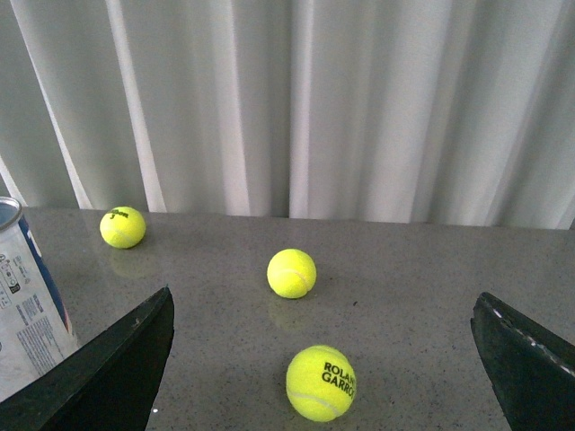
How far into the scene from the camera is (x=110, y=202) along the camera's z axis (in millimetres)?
719

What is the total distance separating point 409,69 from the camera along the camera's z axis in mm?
556

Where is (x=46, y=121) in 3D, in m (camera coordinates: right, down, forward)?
(-0.434, -0.177, 0.637)

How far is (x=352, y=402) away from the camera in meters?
0.37

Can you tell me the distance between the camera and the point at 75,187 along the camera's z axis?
0.68 m

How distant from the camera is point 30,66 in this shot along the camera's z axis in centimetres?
58.6

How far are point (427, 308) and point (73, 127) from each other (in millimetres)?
644

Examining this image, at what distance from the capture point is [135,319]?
0.273 ft

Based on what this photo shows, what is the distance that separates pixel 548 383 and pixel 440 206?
2.296ft

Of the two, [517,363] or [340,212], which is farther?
[340,212]

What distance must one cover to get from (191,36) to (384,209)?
0.46 m

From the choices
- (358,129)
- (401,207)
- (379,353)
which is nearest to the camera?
(379,353)

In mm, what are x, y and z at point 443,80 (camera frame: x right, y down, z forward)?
(253, -227, 577)

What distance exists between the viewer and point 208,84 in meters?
0.59

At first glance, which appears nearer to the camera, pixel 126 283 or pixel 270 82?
pixel 126 283

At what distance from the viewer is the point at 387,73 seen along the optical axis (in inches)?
22.45

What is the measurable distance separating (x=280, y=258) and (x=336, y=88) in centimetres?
29.4
